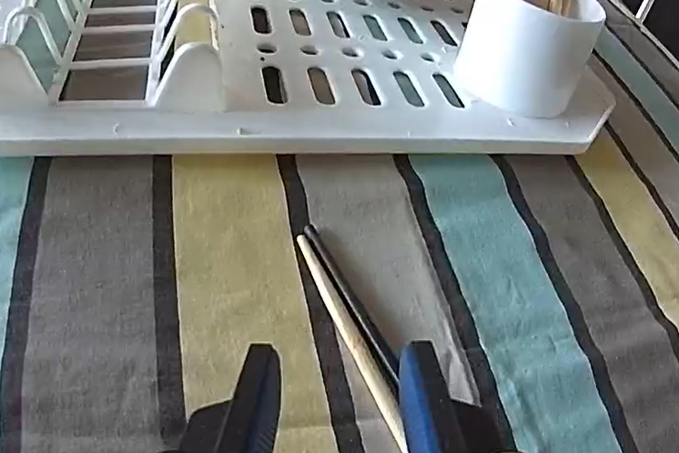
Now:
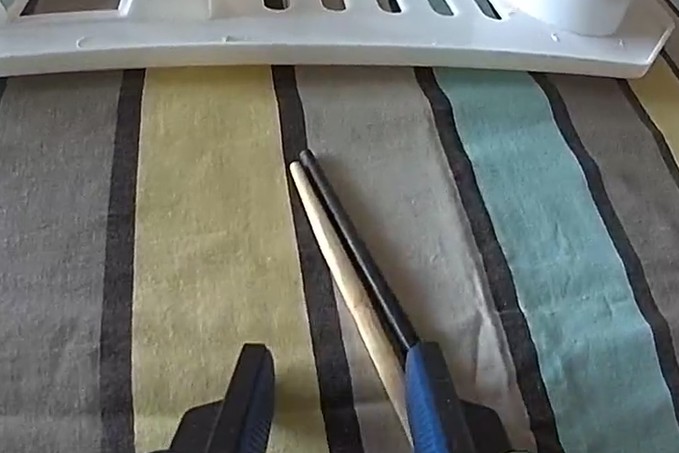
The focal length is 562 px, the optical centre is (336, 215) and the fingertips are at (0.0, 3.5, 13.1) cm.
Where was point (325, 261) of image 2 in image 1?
[328, 312]
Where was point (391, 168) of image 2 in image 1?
[377, 239]
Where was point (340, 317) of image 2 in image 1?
[342, 355]
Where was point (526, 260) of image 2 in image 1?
[485, 309]
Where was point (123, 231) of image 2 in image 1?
[167, 290]
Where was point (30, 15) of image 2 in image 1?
[67, 100]
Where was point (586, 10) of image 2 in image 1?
[537, 96]
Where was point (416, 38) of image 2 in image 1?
[394, 130]
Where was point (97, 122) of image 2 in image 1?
[136, 199]
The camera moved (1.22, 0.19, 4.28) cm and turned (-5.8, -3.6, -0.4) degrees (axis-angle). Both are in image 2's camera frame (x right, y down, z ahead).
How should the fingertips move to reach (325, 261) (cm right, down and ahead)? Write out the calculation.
In image 1: (328, 312)
Lens distortion: small
With the camera's turn undone = (328, 312) rotated by (5.8, 3.6, 0.4) degrees = (363, 254)
Parallax in x = 363 - 325 = 38 px
Pixels from centre = 363 - 336 = 27 px
Depth = (focal length · move right - pixels from centre · move ahead) / parallax = (562 · 1.22 - 27 · 4.28) / 38 = (685.64 - 115.56) / 38 = 570.08 / 38 = 15.0 cm
Right of the camera = (x - centre x) · depth / focal length = (325 - 336) · 15.0 / 562 = -0.3 cm
Down from the camera = (y - centre y) · depth / focal length = (261 - 215) · 15.0 / 562 = 1.2 cm
From the fingertips = (right, down, depth) - fingertips = (-0.3, 1.2, 15.0) - (0.0, 3.5, 13.1) = (-0.3, -2.3, 1.9) cm
Would the fingertips close on that exact spot? no
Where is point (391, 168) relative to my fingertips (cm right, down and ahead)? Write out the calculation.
In image 1: (377, 239)
Lens distortion: small
With the camera's turn undone = (377, 239) rotated by (5.8, 3.6, 0.4) degrees = (413, 182)
Parallax in x = 413 - 391 = 22 px
Pixels from centre = 413 - 336 = 77 px
Depth = (focal length · move right - pixels from centre · move ahead) / parallax = (562 · 1.22 - 77 · 4.28) / 22 = (685.64 - 329.56) / 22 = 356.08 / 22 = 16.2 cm
Right of the camera = (x - centre x) · depth / focal length = (391 - 336) · 16.2 / 562 = 1.6 cm
Down from the camera = (y - centre y) · depth / focal length = (168 - 215) · 16.2 / 562 = -1.4 cm
From the fingertips = (right, down, depth) - fingertips = (1.6, -1.4, 16.2) - (0.0, 3.5, 13.1) = (1.6, -4.9, 3.1) cm
Would the fingertips close on that exact spot? no
